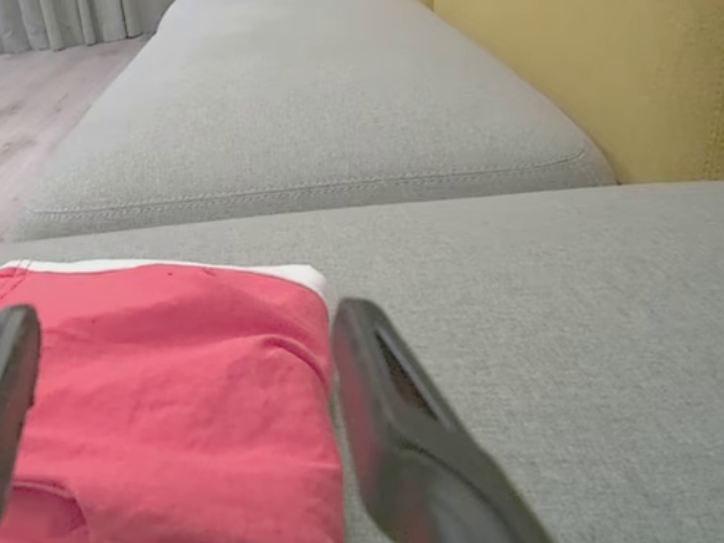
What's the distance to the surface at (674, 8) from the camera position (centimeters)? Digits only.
63.4
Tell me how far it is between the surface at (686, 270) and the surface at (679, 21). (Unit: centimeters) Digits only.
32.2
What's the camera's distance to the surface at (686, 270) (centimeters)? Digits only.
38.8
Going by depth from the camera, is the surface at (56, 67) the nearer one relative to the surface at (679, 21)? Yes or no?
No.
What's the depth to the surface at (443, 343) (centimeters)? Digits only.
32.7
